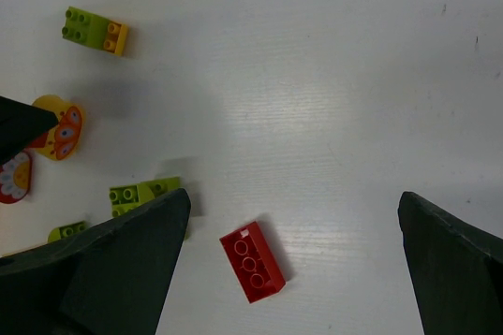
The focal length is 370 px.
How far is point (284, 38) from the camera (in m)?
0.324
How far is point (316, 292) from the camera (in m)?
0.328
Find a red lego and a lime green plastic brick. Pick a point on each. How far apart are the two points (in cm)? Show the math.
Red lego: pixel (258, 274), depth ≈ 31.9 cm
Lime green plastic brick: pixel (84, 28), depth ≈ 34.2 cm
Gap across the image ≈ 27.8 cm
Depth gap = 34.2 - 31.9 = 2.3 cm
Distance = √(gap across the image² + depth gap²) = √(27.8² + 2.3²) = 27.9 cm
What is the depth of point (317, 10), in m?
0.315
